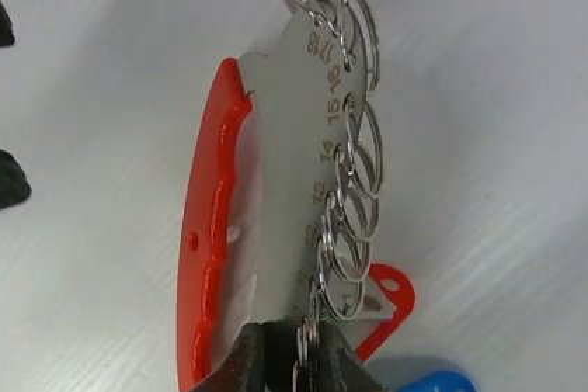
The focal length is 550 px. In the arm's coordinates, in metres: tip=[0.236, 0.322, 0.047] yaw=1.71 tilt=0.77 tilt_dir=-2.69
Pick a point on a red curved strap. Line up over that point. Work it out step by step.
Red curved strap: pixel (212, 177)
Spot straight below the gripper: (294, 333)
Gap right in the image ≈ -0.035 m
Gap up in the image ≈ 0.041 m
Image right, in the arm's axes = (cos(yaw), sin(yaw)) = (cos(1.71), sin(1.71)) = (-0.139, 0.990)
Image up, in the arm's axes = (-sin(yaw), cos(yaw)) = (-0.990, -0.139)
Move = gap right · image right + gap up · image up = -0.035 · (-0.139, 0.990) + 0.041 · (-0.990, -0.139) = (-0.036, -0.040) m
New position = tip + move = (0.236, 0.322) + (-0.036, -0.040) = (0.200, 0.282) m
Length of the move = √((-0.036)² + (-0.040)²) = 0.054 m
Lined up already (within 0.02 m)? 0.054 ≥ 0.02, so no
